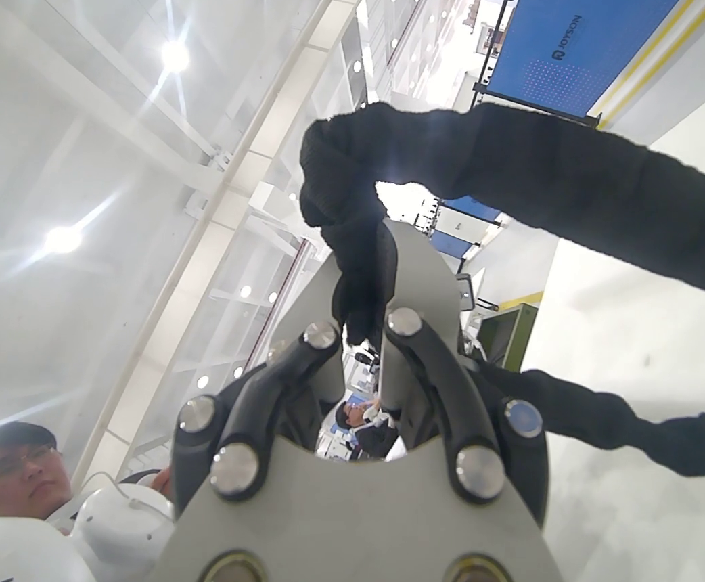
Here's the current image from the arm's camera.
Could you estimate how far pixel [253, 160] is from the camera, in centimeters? 513.6cm
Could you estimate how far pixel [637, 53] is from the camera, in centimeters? 184.9cm
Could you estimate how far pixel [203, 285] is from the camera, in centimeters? 495.2cm
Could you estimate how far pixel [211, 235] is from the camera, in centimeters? 503.0cm
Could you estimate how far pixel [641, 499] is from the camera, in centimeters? 27.7cm
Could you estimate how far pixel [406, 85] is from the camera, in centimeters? 723.5cm
